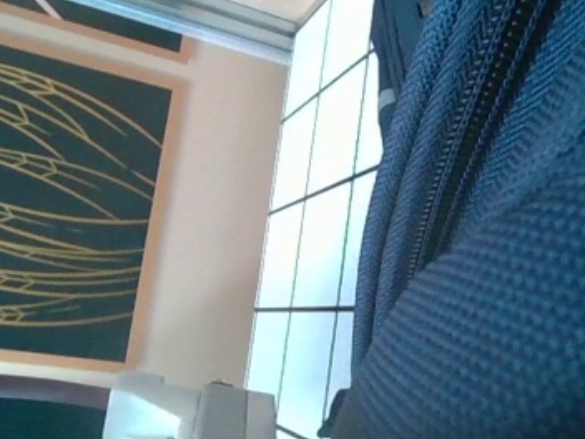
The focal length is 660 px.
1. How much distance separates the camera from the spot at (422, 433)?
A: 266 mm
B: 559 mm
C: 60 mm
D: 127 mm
C
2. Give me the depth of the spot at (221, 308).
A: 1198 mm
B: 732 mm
B
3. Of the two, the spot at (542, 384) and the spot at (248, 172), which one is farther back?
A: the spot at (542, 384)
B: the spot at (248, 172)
B
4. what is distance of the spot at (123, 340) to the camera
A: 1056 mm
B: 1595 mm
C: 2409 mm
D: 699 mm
D
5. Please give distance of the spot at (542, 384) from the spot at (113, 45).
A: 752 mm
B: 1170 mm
A
